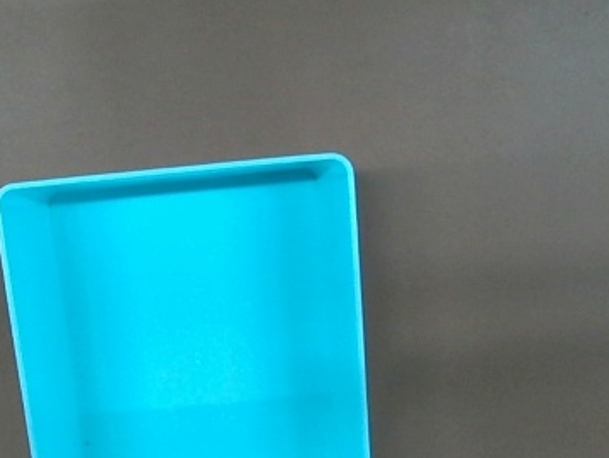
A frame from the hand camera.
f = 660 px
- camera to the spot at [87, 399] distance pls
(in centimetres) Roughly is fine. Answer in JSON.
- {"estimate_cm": 51}
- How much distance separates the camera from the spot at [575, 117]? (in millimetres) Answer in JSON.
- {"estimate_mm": 541}
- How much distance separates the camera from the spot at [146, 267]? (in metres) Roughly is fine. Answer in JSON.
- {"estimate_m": 0.51}
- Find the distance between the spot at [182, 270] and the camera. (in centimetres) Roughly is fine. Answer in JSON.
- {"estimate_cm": 51}
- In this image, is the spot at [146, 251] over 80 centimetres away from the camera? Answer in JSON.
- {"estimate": false}
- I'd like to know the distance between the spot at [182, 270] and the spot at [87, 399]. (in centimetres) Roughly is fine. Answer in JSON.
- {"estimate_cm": 13}
